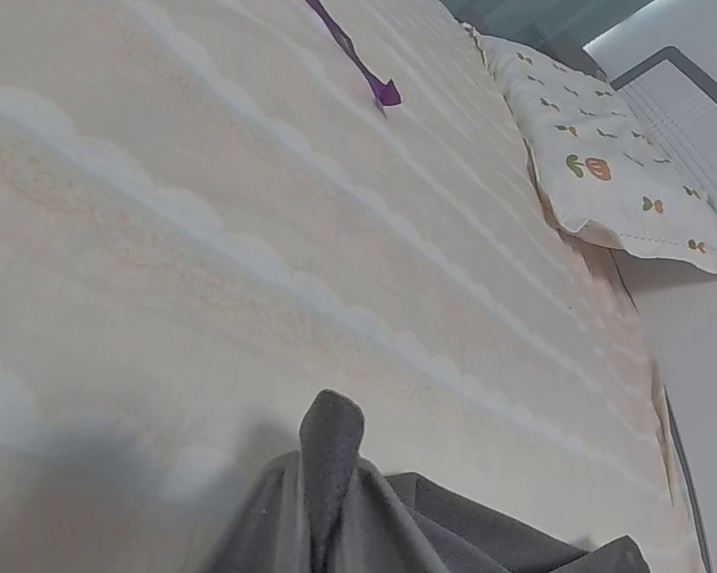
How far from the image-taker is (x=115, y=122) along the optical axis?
12.4 cm

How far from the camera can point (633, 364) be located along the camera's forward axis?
2.161 ft

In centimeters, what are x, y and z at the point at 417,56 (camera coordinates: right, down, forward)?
(7.0, -25.9, 47.0)

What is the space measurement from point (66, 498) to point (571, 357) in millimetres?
409

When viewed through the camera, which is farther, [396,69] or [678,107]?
[678,107]

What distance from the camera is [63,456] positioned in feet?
0.271

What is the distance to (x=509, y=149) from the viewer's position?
0.613 m

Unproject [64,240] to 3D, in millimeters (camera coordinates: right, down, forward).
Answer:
(-74, -10, 100)

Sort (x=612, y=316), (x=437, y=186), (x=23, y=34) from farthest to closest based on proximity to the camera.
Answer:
1. (x=612, y=316)
2. (x=437, y=186)
3. (x=23, y=34)

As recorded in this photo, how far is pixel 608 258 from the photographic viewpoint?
32.26 inches

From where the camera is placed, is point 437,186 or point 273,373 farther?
point 437,186

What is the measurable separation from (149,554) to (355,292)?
0.407 ft

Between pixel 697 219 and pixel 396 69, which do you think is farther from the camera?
pixel 697 219

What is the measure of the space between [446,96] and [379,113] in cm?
22.4

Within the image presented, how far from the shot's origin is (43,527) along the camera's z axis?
0.241 feet

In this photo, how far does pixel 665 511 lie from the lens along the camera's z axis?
1.652 feet

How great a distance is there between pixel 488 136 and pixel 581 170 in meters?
0.198

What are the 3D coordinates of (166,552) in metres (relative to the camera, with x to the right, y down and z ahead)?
(-0.042, 0.062, 0.091)

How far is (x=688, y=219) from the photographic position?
2.186 ft

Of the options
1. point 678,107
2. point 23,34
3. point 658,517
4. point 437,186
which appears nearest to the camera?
point 23,34

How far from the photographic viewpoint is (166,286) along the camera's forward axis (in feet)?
0.392

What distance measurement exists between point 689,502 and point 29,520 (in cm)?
80.1

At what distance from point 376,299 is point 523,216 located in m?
0.345
